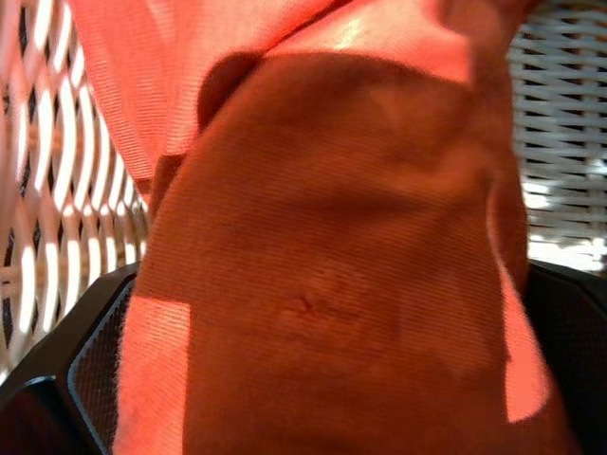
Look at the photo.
Say the depth of the spot at pixel x=436, y=236. (Unit: centimeters)

The camera is 8.0cm from the spot at pixel x=436, y=236.

Say the depth of the spot at pixel x=237, y=196. (Unit: centimeters)

The camera is 7.7cm from the spot at pixel x=237, y=196.

Say the depth of the spot at pixel x=441, y=302. (Unit: centimeters)

The camera is 7.8cm from the spot at pixel x=441, y=302.

Say the depth of the spot at pixel x=379, y=135. (Unit: centimeters)

The camera is 8.2cm from the spot at pixel x=379, y=135.

Say the depth of the spot at pixel x=333, y=137. (Unit: centimeters)

The camera is 8.1cm from the spot at pixel x=333, y=137.

Say the depth of the spot at pixel x=366, y=349. (Unit: centimeters)

The camera is 7.3cm from the spot at pixel x=366, y=349.

